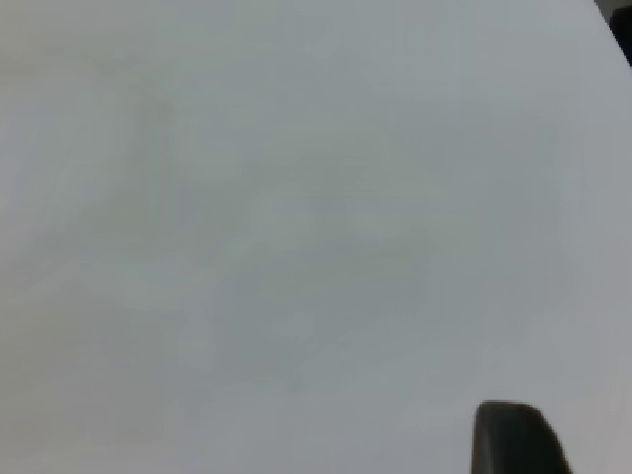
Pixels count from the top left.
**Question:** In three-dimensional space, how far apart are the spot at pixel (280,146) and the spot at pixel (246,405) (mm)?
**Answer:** 157

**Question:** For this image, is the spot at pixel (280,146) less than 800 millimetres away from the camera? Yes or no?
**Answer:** Yes

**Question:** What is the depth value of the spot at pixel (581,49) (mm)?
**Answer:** 582

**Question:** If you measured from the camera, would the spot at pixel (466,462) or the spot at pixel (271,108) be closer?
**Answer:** spot at pixel (466,462)

